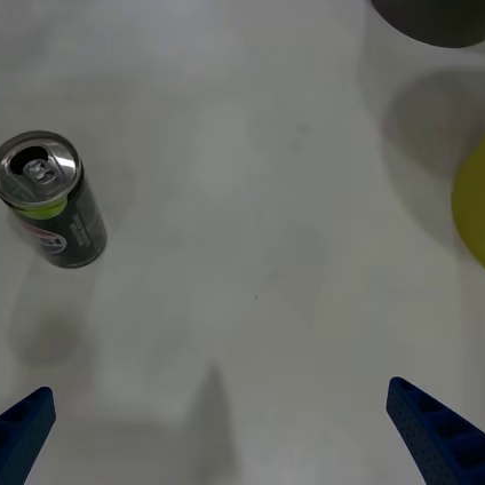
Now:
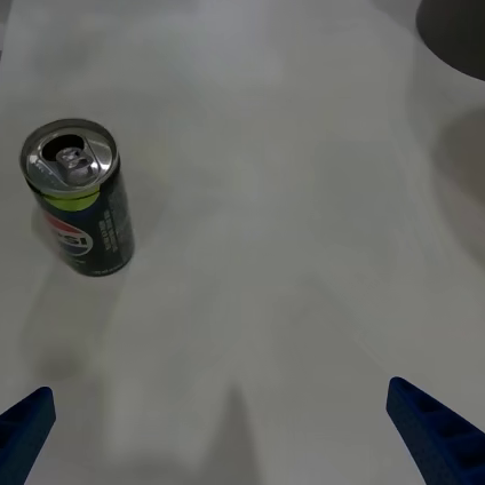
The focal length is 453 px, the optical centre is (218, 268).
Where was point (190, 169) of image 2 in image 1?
[153, 157]
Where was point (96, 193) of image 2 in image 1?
[64, 202]
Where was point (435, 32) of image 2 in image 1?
out of view
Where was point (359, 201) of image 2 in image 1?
[314, 177]
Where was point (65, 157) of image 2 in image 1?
[32, 170]
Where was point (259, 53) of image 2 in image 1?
[212, 31]
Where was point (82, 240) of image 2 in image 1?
[56, 241]
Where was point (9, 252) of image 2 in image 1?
out of view
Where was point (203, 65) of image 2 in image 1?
[158, 48]
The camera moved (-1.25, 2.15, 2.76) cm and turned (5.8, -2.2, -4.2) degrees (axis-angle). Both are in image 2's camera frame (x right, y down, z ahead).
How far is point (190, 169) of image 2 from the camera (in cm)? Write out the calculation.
Same point in image 1: (153, 157)
Lens distortion: small
Without the rotation = (153, 157) rotated by (-5.8, 2.2, 4.2) degrees = (178, 201)
Shift in y = 201 - 169 = 32 px
Pixels from centre = 201 - 268 = -67 px
Depth = (focal length * move down - pixels from centre * move ahead) / shift = (453 * 2.15 - (-67) * 2.76) / 32 = (973.95 - (-184.92)) / 32 = 1158.87 / 32 = 36.2 cm
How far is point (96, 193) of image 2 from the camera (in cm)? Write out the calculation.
Same point in image 1: (64, 202)
Lens distortion: small
Without the rotation = (64, 202) rotated by (-5.8, 2.2, 4.2) degrees = (88, 239)
Shift in y = 239 - 193 = 46 px
Pixels from centre = 239 - 268 = -29 px
Depth = (focal length * move down - pixels from centre * move ahead) / shift = (453 * 2.15 - (-29) * 2.76) / 46 = (973.95 - (-80.04)) / 46 = 1053.99 / 46 = 22.9 cm
